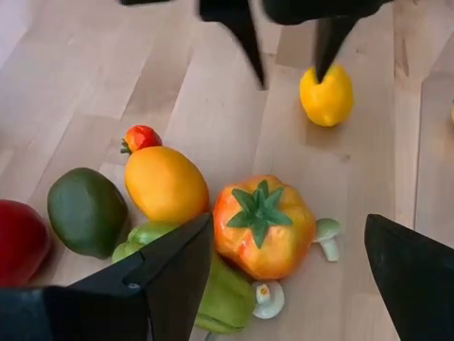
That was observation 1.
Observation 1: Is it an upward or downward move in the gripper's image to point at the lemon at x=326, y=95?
Up
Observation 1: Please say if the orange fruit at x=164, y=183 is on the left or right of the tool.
Left
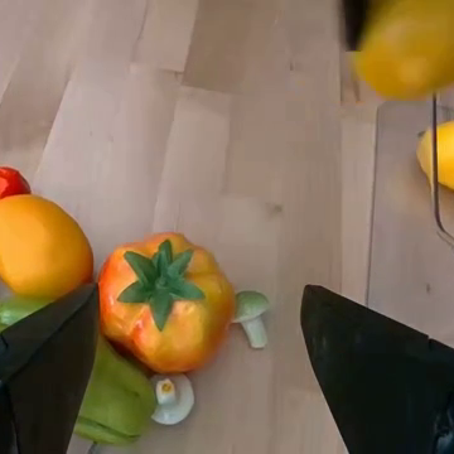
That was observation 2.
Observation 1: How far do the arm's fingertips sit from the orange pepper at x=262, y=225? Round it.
11 centimetres
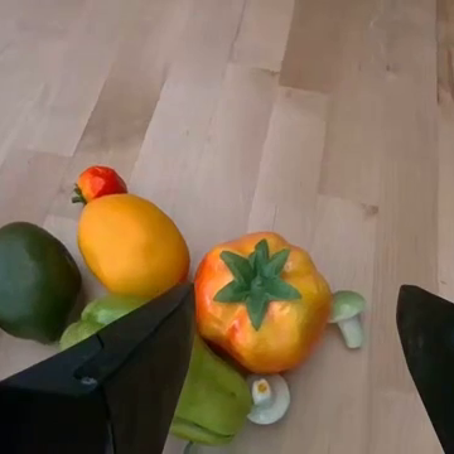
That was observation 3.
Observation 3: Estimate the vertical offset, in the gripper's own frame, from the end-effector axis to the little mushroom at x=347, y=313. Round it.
8 centimetres down
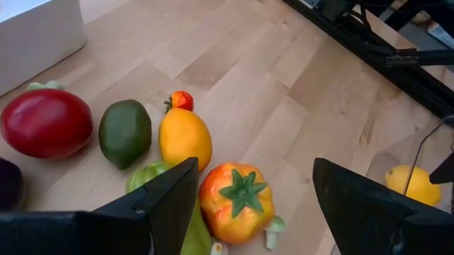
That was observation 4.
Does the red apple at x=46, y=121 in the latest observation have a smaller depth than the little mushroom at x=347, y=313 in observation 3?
Yes
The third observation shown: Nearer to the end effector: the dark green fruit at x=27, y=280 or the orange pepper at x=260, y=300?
The orange pepper
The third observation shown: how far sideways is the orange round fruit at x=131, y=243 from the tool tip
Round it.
8 centimetres to the left
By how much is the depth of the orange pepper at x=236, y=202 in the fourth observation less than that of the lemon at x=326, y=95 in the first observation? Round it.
7 centimetres
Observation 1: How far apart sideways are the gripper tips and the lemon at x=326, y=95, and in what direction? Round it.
5 centimetres to the right
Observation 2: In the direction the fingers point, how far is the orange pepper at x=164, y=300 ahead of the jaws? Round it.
9 centimetres
